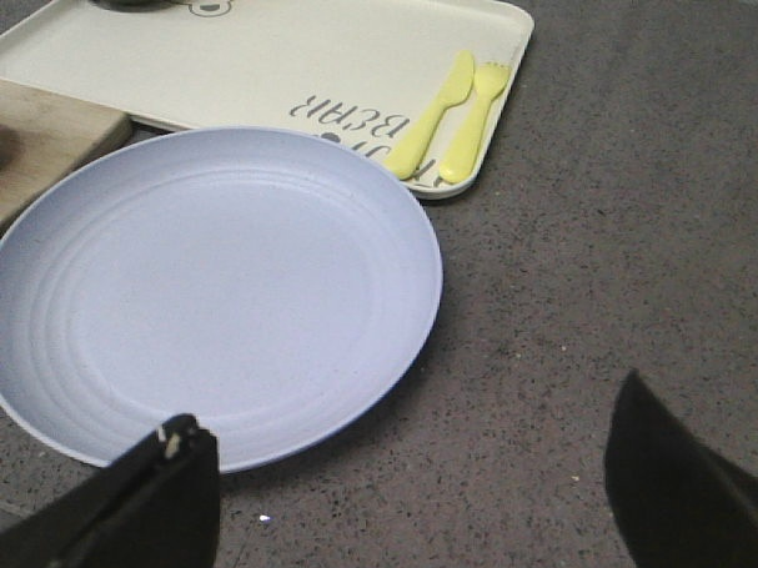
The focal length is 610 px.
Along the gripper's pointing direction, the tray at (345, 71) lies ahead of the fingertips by 0.411 m.
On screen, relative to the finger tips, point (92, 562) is lower.
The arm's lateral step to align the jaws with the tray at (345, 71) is 0.046 m to the left.
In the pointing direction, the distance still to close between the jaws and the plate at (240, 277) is 0.225 m.
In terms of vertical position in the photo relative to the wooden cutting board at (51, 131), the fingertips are further down.
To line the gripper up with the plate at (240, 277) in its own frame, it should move 0.092 m to the left and 0.046 m down.
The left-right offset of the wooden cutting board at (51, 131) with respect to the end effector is 0.225 m to the left.
